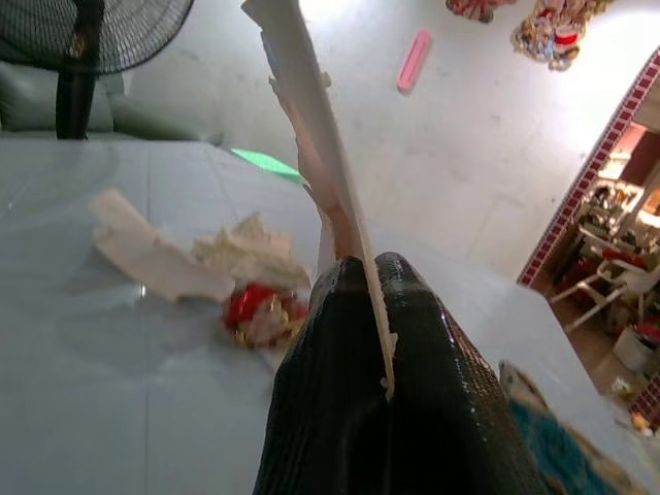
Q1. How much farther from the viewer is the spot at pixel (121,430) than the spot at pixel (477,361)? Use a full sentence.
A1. The offset in depth of the spot at pixel (121,430) relative to the spot at pixel (477,361) is 14.3 cm.

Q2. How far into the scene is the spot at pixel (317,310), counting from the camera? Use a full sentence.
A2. The spot at pixel (317,310) is at a depth of 6.7 cm.

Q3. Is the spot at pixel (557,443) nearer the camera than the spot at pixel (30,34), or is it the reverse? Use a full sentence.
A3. Comparing how far the spot at pixel (557,443) and the spot at pixel (30,34) are from the camera, the nearer is the spot at pixel (557,443).

